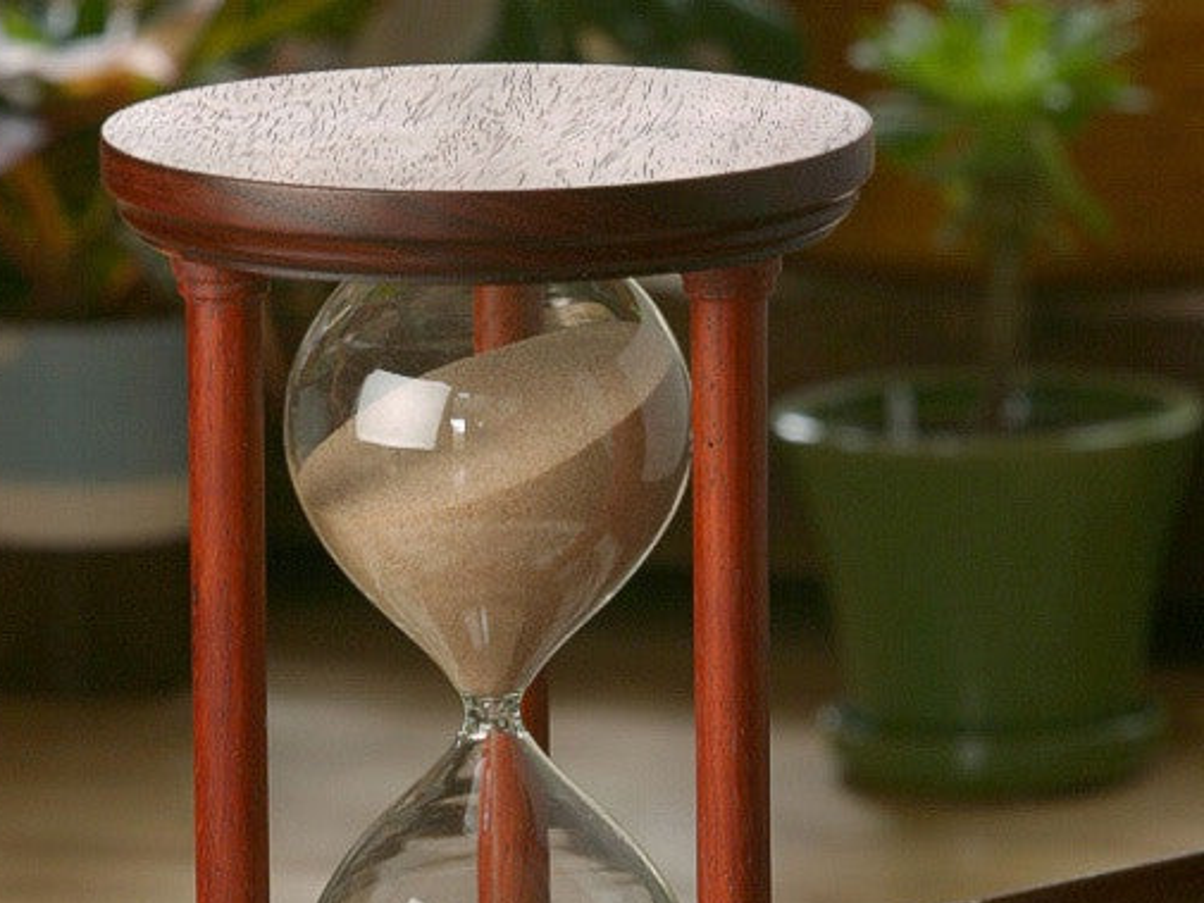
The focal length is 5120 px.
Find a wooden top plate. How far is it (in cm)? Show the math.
Position in the image: (489, 172)
Endpoints: (103, 172), (869, 165)
Span in the image = sqrt((869 - 103)**2 + (172 - 165)**2) = 766 px
Physical span ~ 15.2 cm
Depth = focal length * physical span / span in the image = 5120 * 15.2 / 766 = 101.6 cm
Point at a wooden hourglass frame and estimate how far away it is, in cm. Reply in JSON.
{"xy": [504, 239], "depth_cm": 99.5}
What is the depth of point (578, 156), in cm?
101.6
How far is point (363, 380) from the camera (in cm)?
103.8
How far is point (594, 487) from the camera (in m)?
1.03
